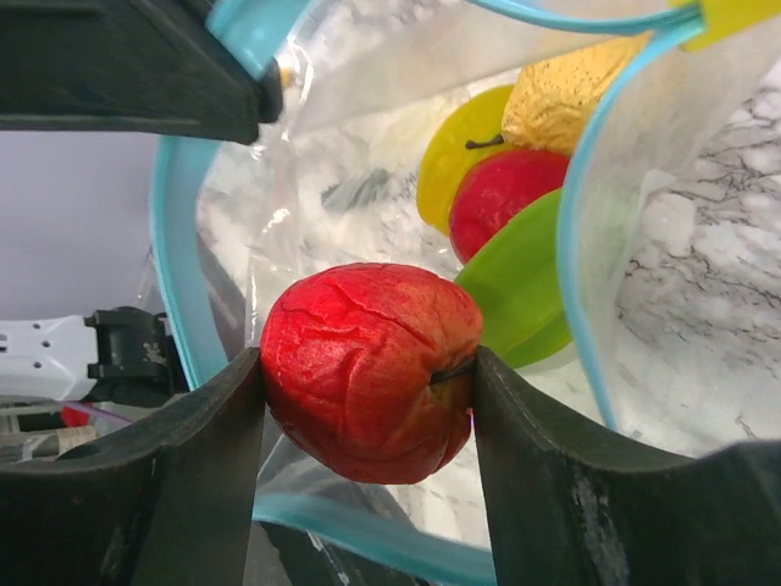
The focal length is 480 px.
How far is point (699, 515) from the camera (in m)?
0.04
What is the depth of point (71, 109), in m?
0.10
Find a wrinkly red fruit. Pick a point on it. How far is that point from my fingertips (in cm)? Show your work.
Where the fingertips would meet: pixel (374, 359), depth ≈ 14.9 cm
Wrinkly red fruit: pixel (367, 380), depth ≈ 11.1 cm
Forward = object depth − fingertip depth = 11.1 − 14.9 = -3.8 cm
Right of the fingertips ≈ 0.0 cm
Down from the fingertips ≈ 0.0 cm
Distance = √(forward² + right² + down²) = √((-3.8)² + 0.0² + 0.0²) = 3.8 cm
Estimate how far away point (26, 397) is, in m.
0.39
